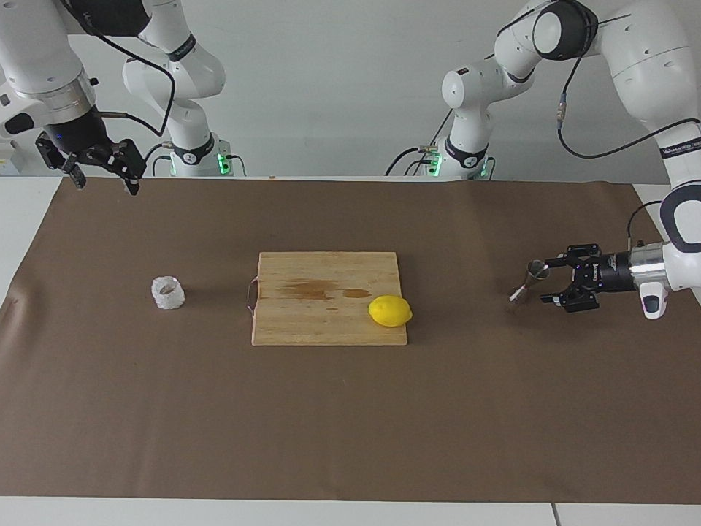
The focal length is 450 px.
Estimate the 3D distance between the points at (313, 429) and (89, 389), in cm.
45.4
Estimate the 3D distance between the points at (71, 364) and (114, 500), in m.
0.294
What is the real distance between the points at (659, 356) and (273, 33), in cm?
145.1
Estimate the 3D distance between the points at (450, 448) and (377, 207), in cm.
62.2
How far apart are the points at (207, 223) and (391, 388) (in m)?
0.617
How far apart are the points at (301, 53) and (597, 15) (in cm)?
104.5
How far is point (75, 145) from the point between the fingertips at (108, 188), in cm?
13.4
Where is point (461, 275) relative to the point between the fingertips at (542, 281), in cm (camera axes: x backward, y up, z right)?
-12.6, 0.9, -13.1
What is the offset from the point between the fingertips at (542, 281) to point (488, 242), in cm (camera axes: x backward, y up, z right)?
-17.9, 9.1, -4.8
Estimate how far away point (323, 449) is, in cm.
83.2
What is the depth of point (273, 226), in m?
1.151
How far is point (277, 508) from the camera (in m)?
0.773
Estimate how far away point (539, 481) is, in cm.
80.3
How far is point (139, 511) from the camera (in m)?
0.771
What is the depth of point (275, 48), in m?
1.593
